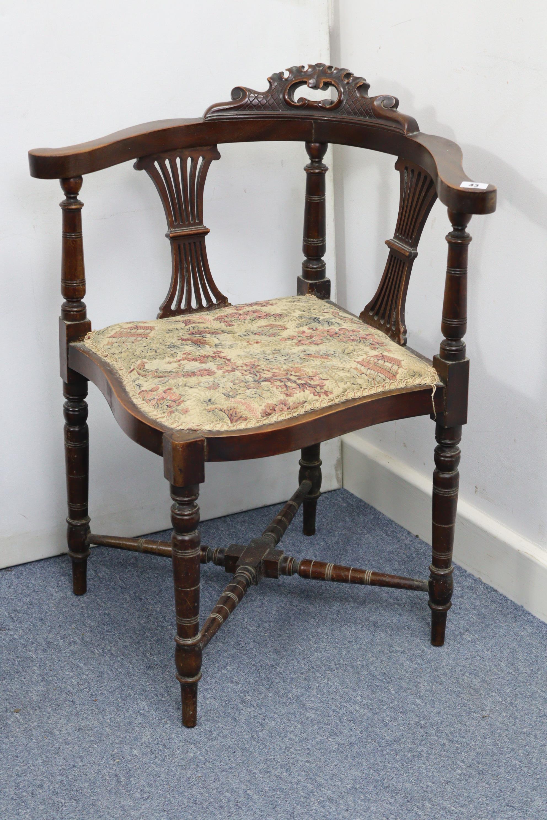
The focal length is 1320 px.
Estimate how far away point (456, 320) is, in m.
1.75
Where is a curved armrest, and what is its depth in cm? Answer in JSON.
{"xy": [271, 129], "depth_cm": 198.7}
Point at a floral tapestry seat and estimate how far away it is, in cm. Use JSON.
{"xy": [253, 362], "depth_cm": 177.8}
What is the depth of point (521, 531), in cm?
203.0
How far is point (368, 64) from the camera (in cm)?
213.2
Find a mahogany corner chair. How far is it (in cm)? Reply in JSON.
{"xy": [266, 344], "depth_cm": 184.9}
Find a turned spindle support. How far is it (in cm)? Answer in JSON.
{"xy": [448, 423], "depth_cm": 180.0}
